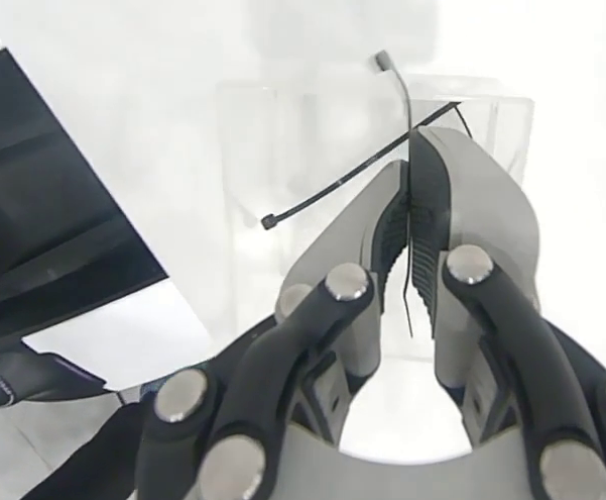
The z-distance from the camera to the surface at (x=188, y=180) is 19.6 cm.
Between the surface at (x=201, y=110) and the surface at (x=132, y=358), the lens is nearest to the surface at (x=201, y=110).
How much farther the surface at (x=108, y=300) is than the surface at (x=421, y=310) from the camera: 48.1 cm.
